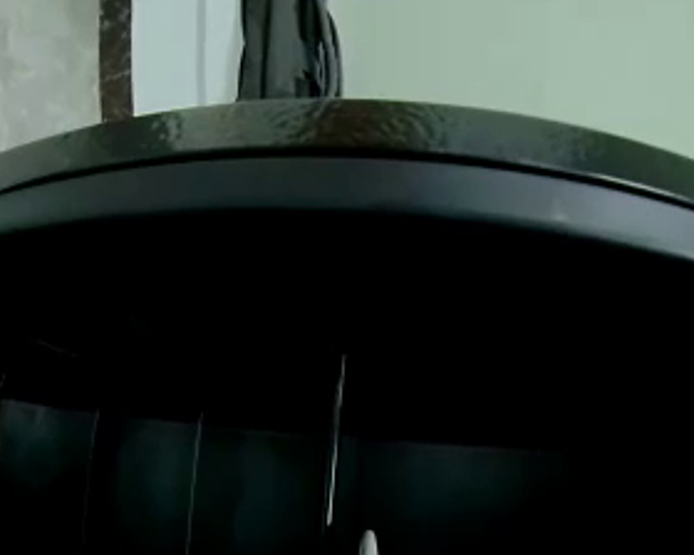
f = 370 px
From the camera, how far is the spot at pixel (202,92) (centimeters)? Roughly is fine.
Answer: Approx. 75 centimeters.
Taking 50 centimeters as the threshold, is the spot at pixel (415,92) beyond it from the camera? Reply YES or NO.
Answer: YES.
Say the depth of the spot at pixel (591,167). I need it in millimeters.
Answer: Approx. 74 millimeters.
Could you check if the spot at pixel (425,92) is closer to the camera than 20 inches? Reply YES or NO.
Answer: NO.
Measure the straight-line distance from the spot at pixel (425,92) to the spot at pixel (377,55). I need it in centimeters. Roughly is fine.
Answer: Approx. 14 centimeters.
